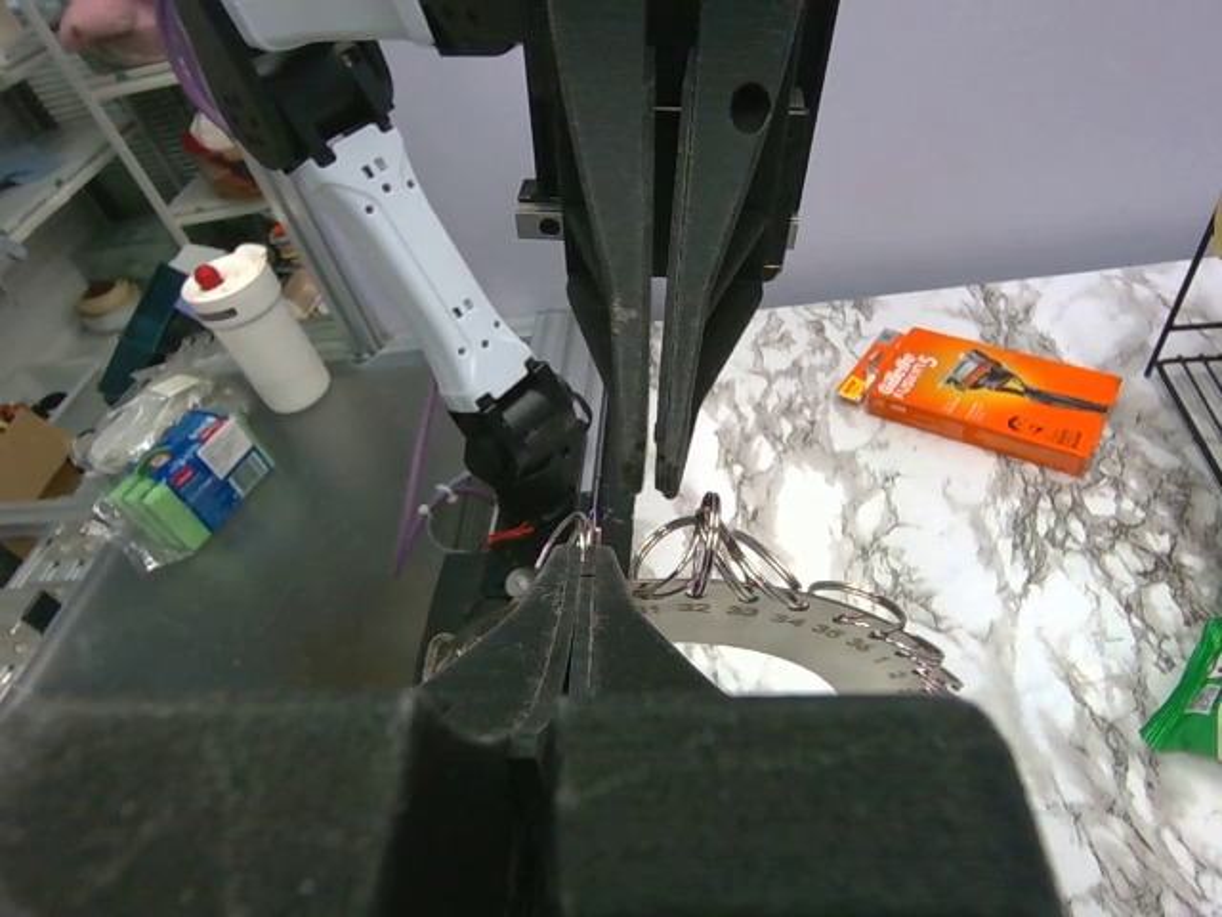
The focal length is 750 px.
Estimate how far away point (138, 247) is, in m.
2.553
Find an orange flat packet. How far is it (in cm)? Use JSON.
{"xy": [984, 398], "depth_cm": 62.4}
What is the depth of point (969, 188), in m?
0.725
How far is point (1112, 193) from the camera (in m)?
0.719
